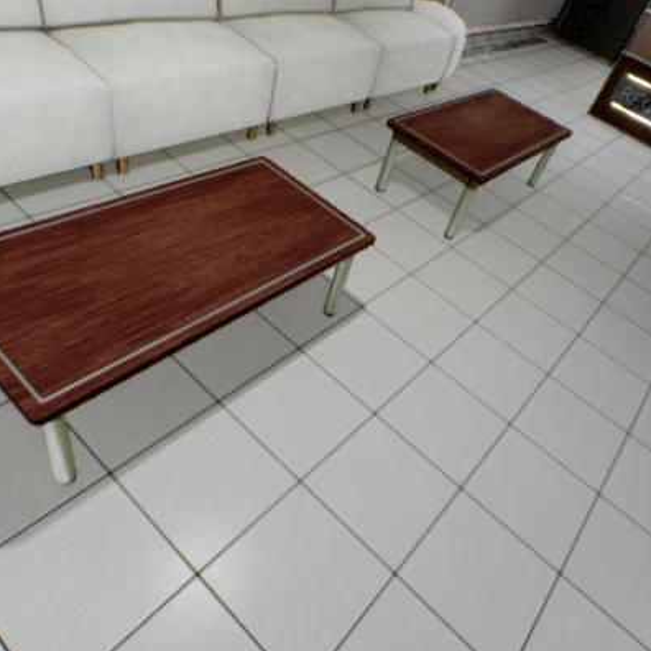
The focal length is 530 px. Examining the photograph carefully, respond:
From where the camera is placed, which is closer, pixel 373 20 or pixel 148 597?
pixel 148 597

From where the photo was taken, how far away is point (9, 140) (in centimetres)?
262

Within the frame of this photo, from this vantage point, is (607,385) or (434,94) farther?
(434,94)

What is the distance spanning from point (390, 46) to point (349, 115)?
0.65 meters

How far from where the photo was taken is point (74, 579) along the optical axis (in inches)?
69.5

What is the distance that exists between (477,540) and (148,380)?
153 centimetres

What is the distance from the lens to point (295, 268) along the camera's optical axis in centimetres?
221

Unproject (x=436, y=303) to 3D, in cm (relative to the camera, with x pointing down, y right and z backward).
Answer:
(-13, 67, -310)

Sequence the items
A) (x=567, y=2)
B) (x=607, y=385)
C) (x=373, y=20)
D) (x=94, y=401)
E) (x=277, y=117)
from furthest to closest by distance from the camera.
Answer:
(x=567, y=2)
(x=373, y=20)
(x=277, y=117)
(x=607, y=385)
(x=94, y=401)

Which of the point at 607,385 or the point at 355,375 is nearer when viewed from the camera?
the point at 355,375

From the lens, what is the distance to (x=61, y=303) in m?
1.83

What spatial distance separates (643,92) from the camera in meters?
5.72

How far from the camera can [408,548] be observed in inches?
80.5

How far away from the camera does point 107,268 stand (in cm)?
198

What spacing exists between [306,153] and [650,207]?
131 inches

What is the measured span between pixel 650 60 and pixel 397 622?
21.0 ft

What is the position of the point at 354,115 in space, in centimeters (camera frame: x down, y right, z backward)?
(-188, 27, -465)

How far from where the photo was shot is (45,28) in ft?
9.90

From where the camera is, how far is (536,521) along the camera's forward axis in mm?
2236

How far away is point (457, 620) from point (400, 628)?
0.23 m

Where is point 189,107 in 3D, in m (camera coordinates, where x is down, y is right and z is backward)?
(-1.33, -0.81, -3.26)

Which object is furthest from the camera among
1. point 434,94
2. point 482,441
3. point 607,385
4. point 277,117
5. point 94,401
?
point 434,94

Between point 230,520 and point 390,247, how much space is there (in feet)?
6.63
